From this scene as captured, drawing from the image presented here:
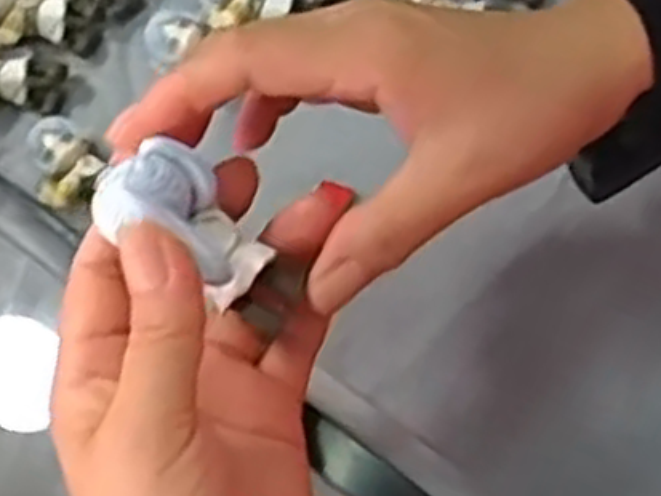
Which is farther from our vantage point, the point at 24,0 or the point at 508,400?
the point at 24,0

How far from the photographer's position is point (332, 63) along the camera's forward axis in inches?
11.83

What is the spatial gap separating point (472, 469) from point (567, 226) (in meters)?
0.110

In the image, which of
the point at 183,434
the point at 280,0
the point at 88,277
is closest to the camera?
the point at 183,434

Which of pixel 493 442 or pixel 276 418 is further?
pixel 493 442

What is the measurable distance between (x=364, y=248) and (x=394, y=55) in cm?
5.6

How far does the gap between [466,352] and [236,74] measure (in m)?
0.180

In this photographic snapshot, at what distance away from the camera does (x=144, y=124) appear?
299 mm

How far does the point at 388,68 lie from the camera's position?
0.991 ft

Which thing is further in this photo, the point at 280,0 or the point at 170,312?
the point at 280,0

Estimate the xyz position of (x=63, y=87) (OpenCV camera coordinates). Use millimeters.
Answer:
(-123, -74, 505)

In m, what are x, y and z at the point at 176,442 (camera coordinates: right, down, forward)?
(-0.038, 0.048, 0.263)

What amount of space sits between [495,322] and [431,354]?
30 mm

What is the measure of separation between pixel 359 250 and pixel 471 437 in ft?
0.485

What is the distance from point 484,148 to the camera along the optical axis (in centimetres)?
30.7

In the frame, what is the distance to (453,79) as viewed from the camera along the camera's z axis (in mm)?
304

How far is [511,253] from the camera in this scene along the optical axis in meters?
0.436

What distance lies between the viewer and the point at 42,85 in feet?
1.633

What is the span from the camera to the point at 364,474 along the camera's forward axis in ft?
1.091

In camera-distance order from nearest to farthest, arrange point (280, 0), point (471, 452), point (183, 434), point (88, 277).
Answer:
point (183, 434)
point (88, 277)
point (471, 452)
point (280, 0)

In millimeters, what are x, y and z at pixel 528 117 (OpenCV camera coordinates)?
(59, -39, 308)

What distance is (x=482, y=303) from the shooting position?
0.433 meters

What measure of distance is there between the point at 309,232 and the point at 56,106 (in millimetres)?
238
